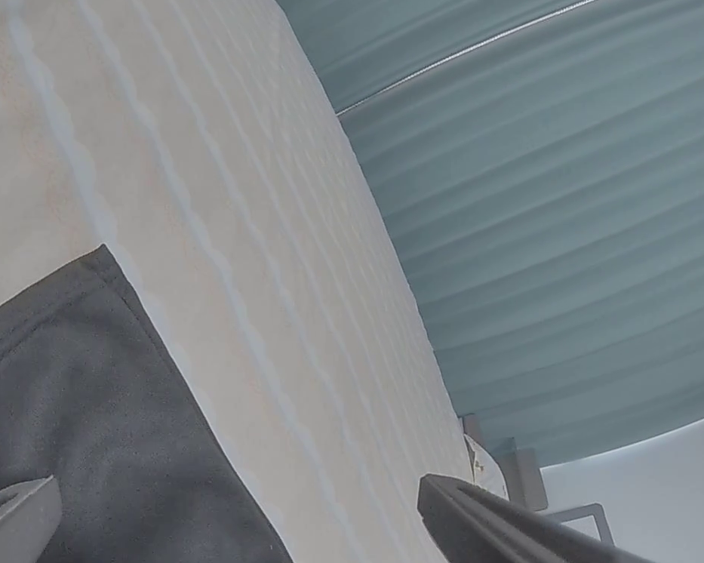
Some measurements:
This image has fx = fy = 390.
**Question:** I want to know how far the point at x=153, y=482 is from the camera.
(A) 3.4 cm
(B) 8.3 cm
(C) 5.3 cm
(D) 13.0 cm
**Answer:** (D)

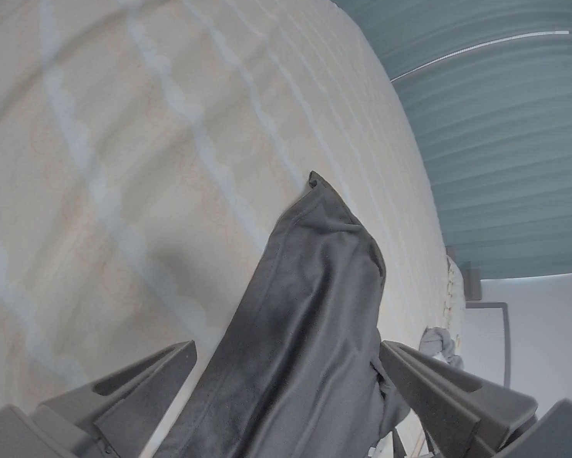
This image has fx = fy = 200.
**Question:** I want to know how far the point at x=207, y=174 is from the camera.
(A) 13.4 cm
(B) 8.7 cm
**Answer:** (A)

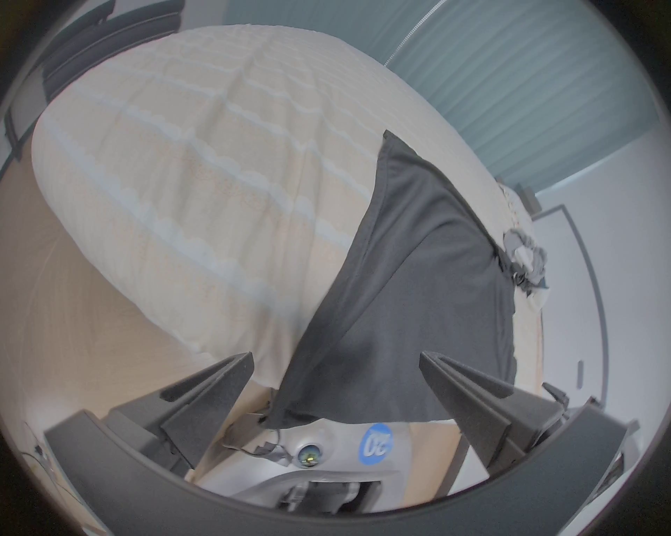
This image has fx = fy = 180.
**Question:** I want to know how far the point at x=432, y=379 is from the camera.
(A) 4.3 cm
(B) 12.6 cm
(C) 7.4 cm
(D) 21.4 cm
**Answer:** (C)

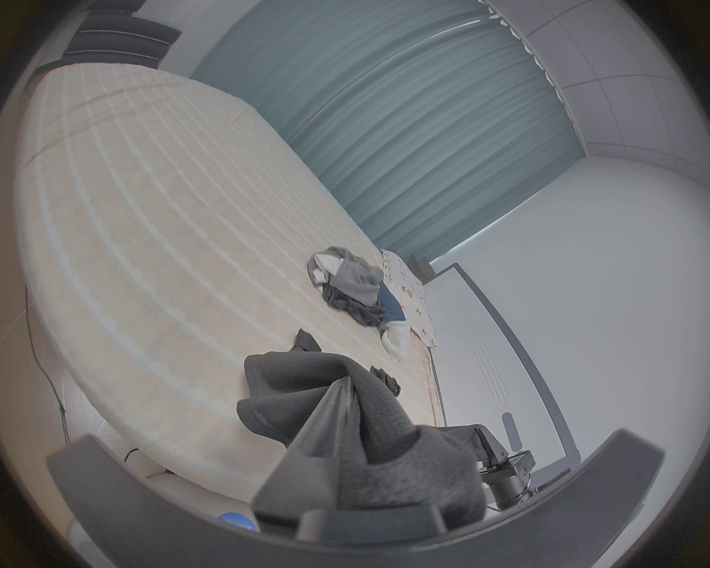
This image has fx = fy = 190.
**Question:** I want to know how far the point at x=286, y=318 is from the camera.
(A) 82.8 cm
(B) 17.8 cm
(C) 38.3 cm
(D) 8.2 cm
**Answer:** (C)

